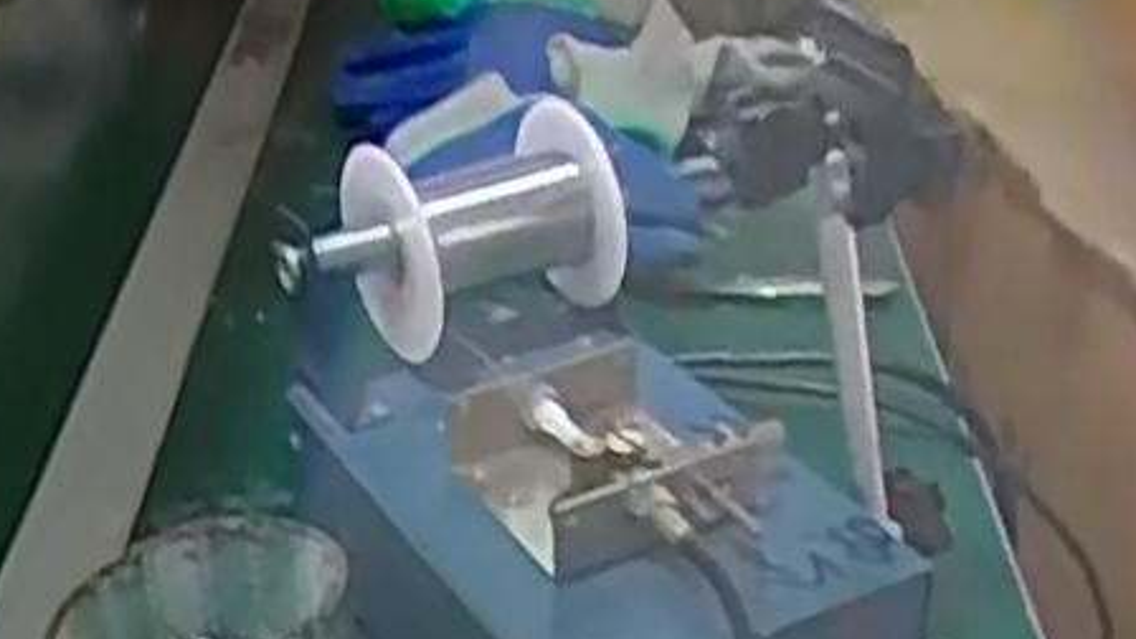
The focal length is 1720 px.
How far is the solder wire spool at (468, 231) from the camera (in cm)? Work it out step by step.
Opposite edges: (315, 266), (616, 171)
True size ≈ 10.0 cm
Size in pixels = √((616 - 315)² + (266 - 171)²) = 316 px
Distance from the camera = focal length × true size / size in pixels = 1720 × 10.0 / 316 = 54.4 cm
